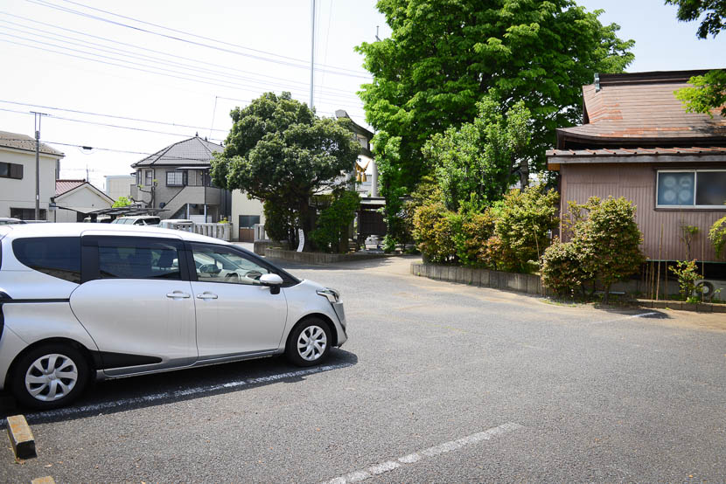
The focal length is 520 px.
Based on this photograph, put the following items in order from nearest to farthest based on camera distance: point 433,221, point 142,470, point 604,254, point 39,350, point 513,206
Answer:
point 142,470, point 39,350, point 604,254, point 513,206, point 433,221

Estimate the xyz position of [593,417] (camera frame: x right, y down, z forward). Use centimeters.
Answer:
(216, 164, 484)

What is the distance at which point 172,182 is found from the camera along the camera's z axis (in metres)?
40.5

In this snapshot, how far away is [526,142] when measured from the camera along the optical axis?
16109 millimetres

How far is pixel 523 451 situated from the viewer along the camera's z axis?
4.07 meters

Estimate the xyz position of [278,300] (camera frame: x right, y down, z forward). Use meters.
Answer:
(-0.99, 0.68, 6.06)

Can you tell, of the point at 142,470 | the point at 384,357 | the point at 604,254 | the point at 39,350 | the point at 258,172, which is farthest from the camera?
the point at 258,172

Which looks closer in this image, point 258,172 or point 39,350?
point 39,350

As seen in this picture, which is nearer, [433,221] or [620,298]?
[620,298]

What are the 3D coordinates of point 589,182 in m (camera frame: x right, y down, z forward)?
(5.63, -1.49, 12.86)

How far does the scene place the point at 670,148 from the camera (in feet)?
43.5

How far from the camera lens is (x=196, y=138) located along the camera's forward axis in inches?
1687

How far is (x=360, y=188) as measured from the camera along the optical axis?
39.6 m

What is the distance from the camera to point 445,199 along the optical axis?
16.9 meters

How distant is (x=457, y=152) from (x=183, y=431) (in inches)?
544

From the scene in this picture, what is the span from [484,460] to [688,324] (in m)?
7.91

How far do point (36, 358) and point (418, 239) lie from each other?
44.1ft

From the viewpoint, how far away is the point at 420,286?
14758 millimetres

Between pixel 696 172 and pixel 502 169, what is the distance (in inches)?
213

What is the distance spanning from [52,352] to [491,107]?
1523 cm

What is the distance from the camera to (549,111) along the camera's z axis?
21.7m

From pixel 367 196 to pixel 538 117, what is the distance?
511 inches

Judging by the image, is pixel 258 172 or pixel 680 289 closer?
pixel 680 289
